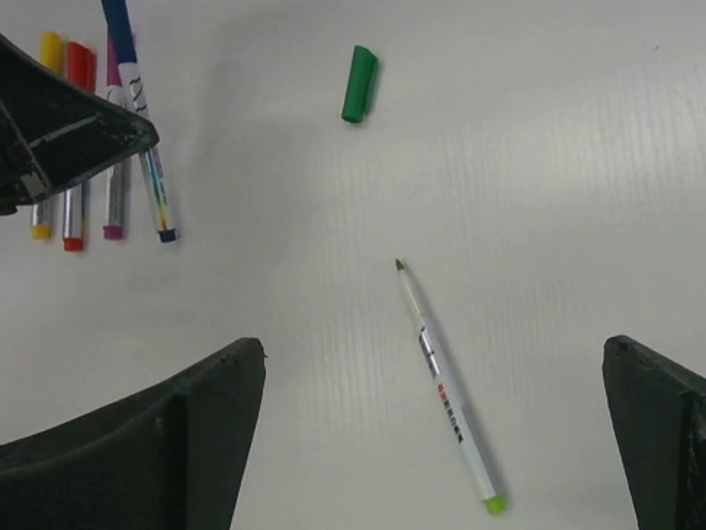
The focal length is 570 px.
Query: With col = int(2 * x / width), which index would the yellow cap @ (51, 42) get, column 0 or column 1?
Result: column 0
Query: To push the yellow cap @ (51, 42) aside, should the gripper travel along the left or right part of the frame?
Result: left
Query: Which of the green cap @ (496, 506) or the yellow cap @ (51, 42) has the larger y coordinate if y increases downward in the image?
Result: the green cap
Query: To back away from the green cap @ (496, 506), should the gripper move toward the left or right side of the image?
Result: left
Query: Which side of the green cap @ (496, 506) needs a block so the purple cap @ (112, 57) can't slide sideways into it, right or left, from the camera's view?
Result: left
